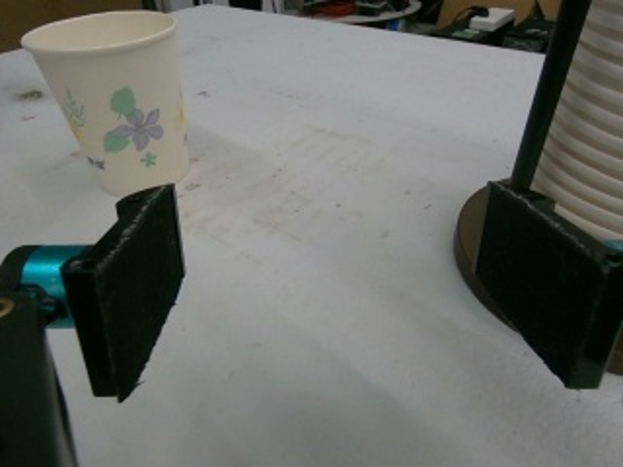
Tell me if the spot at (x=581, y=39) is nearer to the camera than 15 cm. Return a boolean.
true

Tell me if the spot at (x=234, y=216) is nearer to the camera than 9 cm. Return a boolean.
false

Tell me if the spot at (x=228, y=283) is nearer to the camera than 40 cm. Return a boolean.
true

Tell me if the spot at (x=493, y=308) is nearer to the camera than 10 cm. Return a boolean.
false

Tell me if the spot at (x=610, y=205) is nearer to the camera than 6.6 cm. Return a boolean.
false

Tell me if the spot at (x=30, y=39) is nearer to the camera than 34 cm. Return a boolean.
true

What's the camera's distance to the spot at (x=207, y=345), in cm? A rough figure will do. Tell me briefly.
It's roughly 15 cm from the lens.

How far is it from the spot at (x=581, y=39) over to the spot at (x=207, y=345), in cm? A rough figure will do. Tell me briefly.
Best guess: 15 cm.

